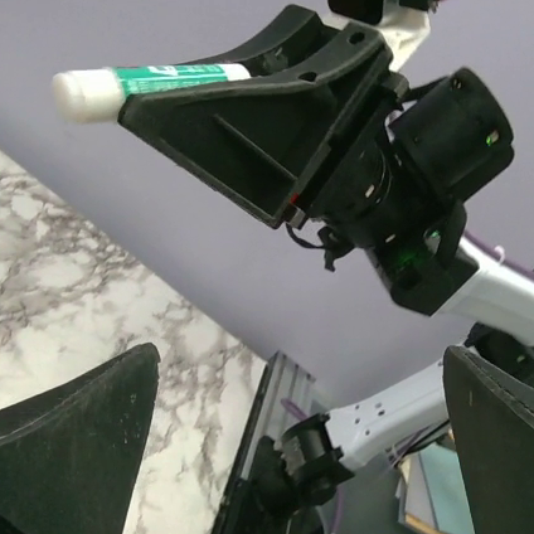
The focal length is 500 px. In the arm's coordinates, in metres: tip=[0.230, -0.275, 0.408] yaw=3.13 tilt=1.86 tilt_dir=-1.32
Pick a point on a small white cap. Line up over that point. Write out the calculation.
Small white cap: pixel (90, 96)
Going straight down, the gripper lands: below the image
Error right in the image ≈ -0.099 m
Error up in the image ≈ 0.055 m
Image right, in the arm's axes = (cos(yaw), sin(yaw)) = (cos(3.13), sin(3.13)) = (-1.000, 0.012)
Image up, in the arm's axes = (-sin(yaw), cos(yaw)) = (-0.012, -1.000)
Move = error right · image right + error up · image up = -0.099 · (-1.000, 0.012) + 0.055 · (-0.012, -1.000) = (0.098, -0.056) m
New position = tip + move = (0.230, -0.275) + (0.098, -0.056) = (0.328, -0.331) m
Distance to move = √(0.098² + (-0.056)²) = 0.113 m
Lined up already (within 0.02 m)? 0.113 ≥ 0.02, so no
